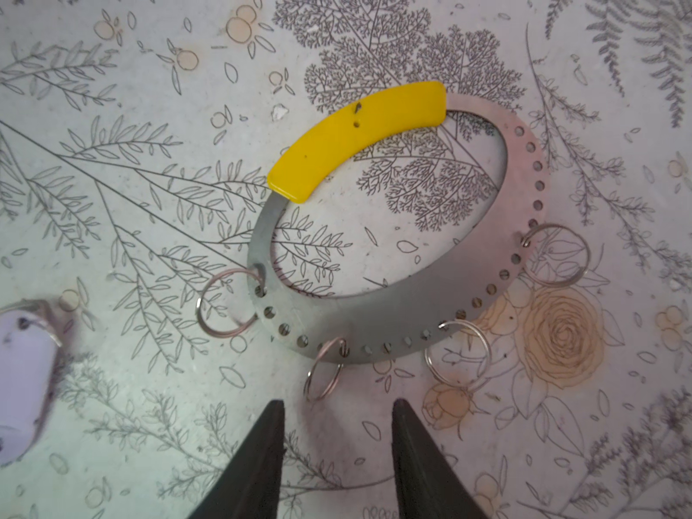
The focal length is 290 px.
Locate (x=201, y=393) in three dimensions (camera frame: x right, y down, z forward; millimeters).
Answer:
(-53, 46, 106)

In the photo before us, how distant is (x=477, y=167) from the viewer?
0.414ft

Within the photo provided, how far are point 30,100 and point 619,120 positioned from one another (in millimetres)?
248

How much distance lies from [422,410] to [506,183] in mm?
94

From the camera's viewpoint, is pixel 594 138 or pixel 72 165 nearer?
pixel 72 165

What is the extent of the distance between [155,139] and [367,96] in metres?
0.086

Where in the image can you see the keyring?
[376, 323]

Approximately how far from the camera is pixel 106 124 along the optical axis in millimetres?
109

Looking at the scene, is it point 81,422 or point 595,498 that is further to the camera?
point 595,498

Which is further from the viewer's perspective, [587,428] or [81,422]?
[587,428]

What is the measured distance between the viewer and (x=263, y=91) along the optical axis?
0.385ft

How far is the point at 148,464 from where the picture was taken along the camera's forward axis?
10.3 centimetres

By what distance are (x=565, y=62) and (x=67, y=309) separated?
0.751 ft

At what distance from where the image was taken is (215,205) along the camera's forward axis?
11.2 centimetres

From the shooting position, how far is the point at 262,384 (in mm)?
109

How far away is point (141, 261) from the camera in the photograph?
10.7 centimetres

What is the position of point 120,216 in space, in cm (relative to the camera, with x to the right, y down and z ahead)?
(-8.5, -1.5, 10.7)

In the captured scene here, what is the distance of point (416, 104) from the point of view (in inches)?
4.73
